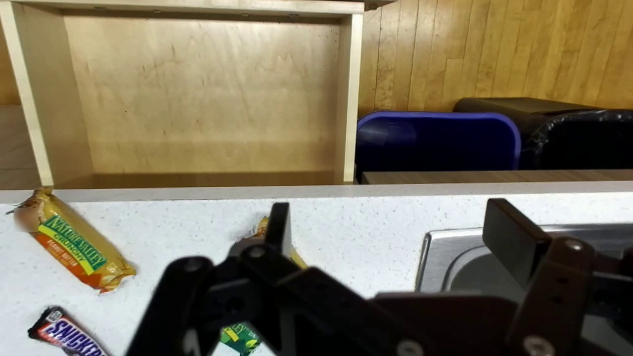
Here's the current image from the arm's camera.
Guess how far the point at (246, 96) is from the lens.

49.5 cm

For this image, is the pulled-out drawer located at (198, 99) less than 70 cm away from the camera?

yep

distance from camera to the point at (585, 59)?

125.3 cm

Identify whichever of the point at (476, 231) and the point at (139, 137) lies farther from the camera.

the point at (139, 137)

